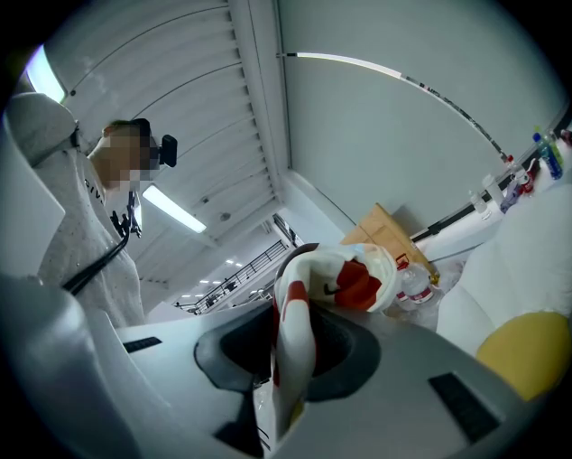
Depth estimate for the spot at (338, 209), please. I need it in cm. around 240 cm
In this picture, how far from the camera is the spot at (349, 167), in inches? around 63 in
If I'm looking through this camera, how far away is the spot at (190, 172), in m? around 1.93 m
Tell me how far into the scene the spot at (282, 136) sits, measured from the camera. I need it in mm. around 2217 mm
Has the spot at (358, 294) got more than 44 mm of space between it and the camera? yes
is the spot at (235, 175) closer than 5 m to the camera yes
